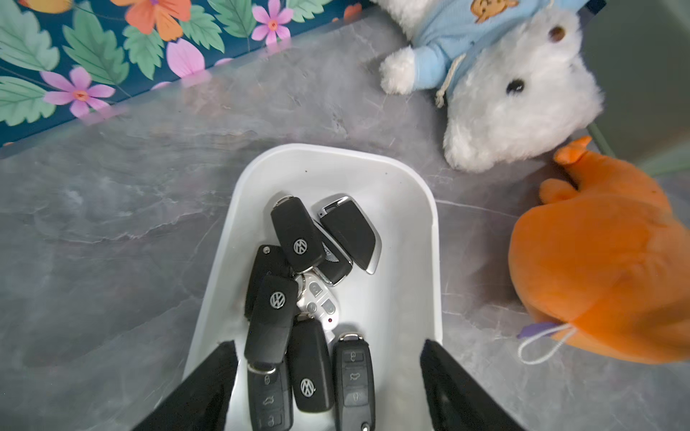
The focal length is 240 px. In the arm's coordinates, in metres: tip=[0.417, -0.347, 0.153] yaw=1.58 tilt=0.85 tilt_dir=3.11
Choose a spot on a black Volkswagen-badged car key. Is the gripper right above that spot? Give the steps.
Black Volkswagen-badged car key: pixel (307, 347)
Spot straight below the gripper: (327, 334)
Error right in the image ≈ -0.016 m
Error up in the image ≈ -0.009 m
Image right, in the arm's axes = (cos(yaw), sin(yaw)) = (cos(1.58), sin(1.58)) = (-0.009, 1.000)
Image up, in the arm's axes = (-sin(yaw), cos(yaw)) = (-1.000, -0.009)
Move = error right × image right + error up × image up = -0.016 × (-0.009, 1.000) + (-0.009) × (-1.000, -0.009) = (0.009, -0.016) m
Goal = tip + move = (0.417, -0.347) + (0.009, -0.016) = (0.426, -0.363) m
Distance to move = √(0.009² + (-0.016)²) = 0.018 m
Lined up (within 0.02 m)? 0.018 < 0.02, so yes
